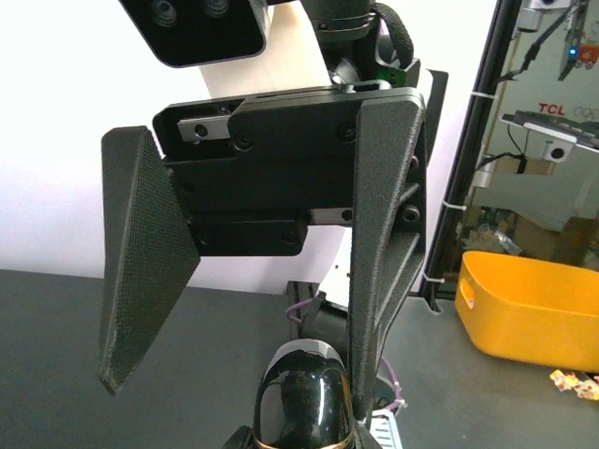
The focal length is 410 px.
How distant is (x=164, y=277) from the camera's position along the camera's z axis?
15.2cm

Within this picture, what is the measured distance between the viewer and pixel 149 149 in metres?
0.148

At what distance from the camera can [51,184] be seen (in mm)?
743

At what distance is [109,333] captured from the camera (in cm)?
12.8

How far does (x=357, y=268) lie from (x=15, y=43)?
783mm

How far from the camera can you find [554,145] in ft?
2.615

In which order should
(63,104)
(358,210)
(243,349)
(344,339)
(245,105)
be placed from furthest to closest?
(63,104)
(243,349)
(344,339)
(245,105)
(358,210)

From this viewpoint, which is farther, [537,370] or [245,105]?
[537,370]

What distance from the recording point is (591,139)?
2.008 ft

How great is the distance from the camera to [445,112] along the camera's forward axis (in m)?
0.733

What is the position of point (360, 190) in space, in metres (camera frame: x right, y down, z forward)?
(0.018, -0.010, 0.121)

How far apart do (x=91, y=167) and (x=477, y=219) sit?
9.113ft

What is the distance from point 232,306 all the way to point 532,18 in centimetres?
70.2

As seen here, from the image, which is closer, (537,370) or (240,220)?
(240,220)

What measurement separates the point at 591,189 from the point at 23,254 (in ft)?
10.424

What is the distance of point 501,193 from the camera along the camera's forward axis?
9.217 ft

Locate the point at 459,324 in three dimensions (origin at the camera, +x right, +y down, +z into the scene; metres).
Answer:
(0.305, 0.190, 0.771)

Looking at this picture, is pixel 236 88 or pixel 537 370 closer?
pixel 236 88

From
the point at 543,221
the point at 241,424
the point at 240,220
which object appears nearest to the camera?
the point at 240,220

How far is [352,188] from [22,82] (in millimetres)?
747

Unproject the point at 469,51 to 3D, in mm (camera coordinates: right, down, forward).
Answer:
(293, -298, 697)

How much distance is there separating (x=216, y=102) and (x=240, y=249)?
0.203 feet

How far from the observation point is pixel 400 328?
0.731 m
